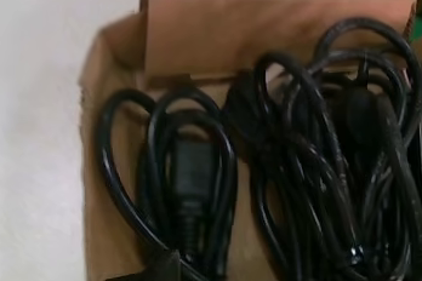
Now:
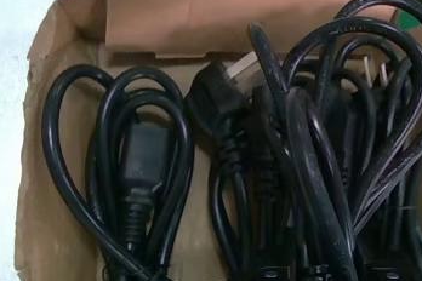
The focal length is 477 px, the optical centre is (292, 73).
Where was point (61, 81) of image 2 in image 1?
[109, 106]
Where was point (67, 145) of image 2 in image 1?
[120, 166]
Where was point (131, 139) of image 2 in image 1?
[178, 156]
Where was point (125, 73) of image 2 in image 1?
[166, 94]
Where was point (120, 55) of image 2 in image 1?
[157, 77]
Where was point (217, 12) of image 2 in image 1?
[248, 30]
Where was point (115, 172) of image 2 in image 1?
[166, 188]
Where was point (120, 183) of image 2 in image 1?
[172, 197]
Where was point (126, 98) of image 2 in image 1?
[169, 118]
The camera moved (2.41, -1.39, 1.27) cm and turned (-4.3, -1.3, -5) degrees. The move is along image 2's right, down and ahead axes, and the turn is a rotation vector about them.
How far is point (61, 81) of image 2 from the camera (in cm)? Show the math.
Same point in image 1: (109, 106)
Lens distortion: small
Without the rotation = (109, 106) rotated by (4.3, 1.3, 5) degrees = (121, 55)
Parallax in x = 121 - 61 = 60 px
Pixels from centre = 121 - 292 = -171 px
Depth = (focal length · move right - pixels from centre · move ahead) / parallax = (477 · 2.41 - (-171) · 1.27) / 60 = (1149.57 - (-217.17)) / 60 = 1366.74 / 60 = 22.8 cm
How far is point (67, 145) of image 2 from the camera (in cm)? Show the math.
Same point in image 1: (120, 166)
Lens distortion: small
Without the rotation = (120, 166) rotated by (4.3, 1.3, 5) degrees = (128, 114)
Parallax in x = 128 - 67 = 61 px
Pixels from centre = 128 - 292 = -164 px
Depth = (focal length · move right - pixels from centre · move ahead) / parallax = (477 · 2.41 - (-164) · 1.27) / 61 = (1149.57 - (-208.28)) / 61 = 1357.85 / 61 = 22.3 cm
